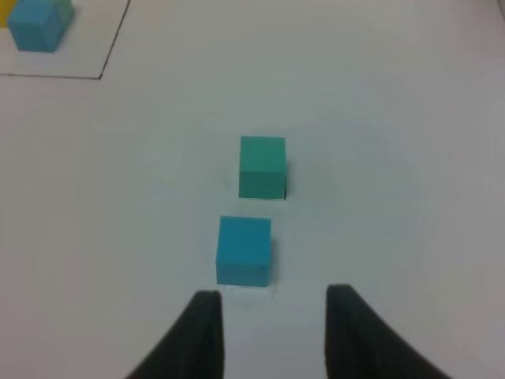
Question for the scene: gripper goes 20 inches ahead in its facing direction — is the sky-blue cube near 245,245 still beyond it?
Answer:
no
